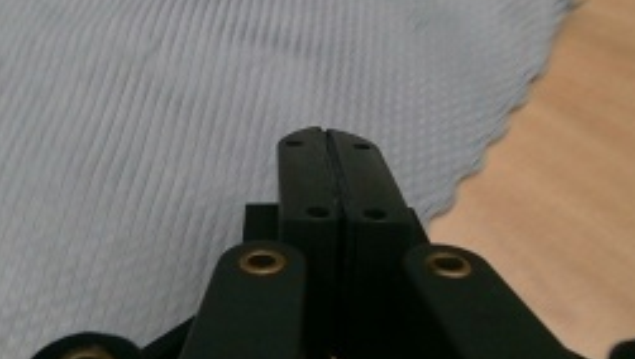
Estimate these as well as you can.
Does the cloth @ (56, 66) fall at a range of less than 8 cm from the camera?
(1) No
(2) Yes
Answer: (1) No
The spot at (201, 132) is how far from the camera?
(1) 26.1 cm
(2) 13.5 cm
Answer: (2) 13.5 cm
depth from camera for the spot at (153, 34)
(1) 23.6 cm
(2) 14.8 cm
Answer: (2) 14.8 cm
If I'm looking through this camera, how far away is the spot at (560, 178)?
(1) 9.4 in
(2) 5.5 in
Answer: (2) 5.5 in
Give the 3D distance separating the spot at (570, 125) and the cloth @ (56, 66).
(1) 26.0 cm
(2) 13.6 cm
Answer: (2) 13.6 cm
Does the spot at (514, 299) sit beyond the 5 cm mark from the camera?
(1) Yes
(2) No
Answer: (1) Yes
